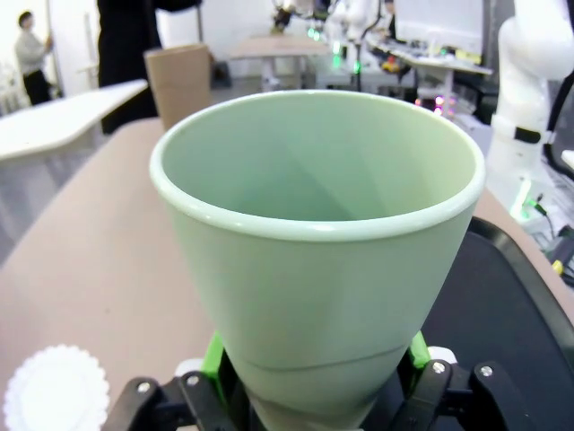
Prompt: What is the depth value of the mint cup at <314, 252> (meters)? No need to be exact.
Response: Its depth is about 0.05 m.

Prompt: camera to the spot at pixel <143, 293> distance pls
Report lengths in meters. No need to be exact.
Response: 0.25 m or so.

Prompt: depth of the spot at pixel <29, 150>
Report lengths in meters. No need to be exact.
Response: The spot at pixel <29, 150> sits about 0.65 m away.

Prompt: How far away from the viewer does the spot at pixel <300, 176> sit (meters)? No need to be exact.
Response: 0.12 m.

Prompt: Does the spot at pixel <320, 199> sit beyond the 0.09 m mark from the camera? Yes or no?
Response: Yes

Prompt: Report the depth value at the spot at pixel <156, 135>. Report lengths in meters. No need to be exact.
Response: That's 0.55 m.

